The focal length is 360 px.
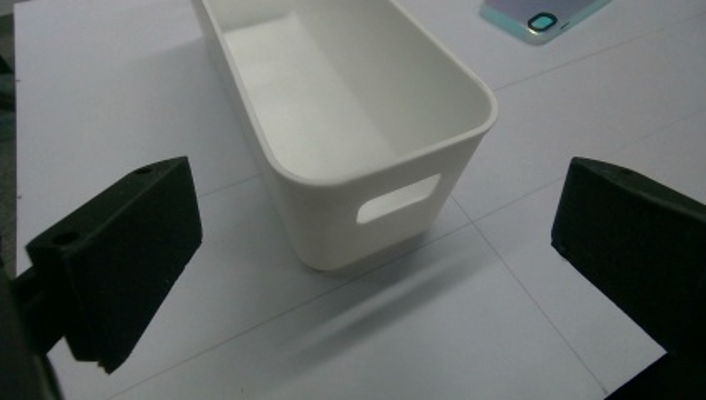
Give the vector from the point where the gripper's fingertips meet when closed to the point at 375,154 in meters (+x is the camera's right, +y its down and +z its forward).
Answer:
(0.011, -0.027, 0.144)

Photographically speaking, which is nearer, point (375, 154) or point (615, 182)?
point (615, 182)

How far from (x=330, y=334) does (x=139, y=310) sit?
0.13m

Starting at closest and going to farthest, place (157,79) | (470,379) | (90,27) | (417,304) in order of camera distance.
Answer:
(470,379), (417,304), (157,79), (90,27)

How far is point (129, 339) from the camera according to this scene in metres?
0.07

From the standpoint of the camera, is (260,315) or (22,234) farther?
(22,234)

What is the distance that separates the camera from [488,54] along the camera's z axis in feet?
1.06

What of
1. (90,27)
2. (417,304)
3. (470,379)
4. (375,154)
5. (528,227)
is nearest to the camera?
(470,379)

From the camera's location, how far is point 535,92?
0.974 ft

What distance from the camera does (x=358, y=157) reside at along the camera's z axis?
0.821ft

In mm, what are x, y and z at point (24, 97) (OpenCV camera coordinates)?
(-252, -79, 275)

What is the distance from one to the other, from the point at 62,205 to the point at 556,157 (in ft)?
1.09

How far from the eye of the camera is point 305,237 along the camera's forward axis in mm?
164

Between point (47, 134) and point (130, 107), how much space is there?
5.7 cm

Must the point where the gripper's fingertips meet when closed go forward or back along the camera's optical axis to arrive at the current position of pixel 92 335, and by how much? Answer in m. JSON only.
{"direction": "back", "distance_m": 0.050}

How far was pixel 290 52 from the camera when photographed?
313mm

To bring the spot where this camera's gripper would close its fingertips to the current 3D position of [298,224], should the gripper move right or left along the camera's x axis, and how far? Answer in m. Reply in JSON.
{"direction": "left", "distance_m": 0.028}

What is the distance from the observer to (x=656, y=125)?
280mm

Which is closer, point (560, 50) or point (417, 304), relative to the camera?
point (417, 304)

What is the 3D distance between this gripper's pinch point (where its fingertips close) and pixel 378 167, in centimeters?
2.1

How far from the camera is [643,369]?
0.597 ft

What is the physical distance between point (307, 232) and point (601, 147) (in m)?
0.24

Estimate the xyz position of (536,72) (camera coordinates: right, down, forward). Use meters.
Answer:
(0.159, -0.111, 0.311)

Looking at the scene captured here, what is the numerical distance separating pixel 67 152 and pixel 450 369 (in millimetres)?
281

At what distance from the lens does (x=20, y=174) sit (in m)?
0.24

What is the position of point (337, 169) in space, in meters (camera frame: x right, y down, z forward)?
(-0.011, -0.021, 0.245)

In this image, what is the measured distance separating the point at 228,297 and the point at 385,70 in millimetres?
160
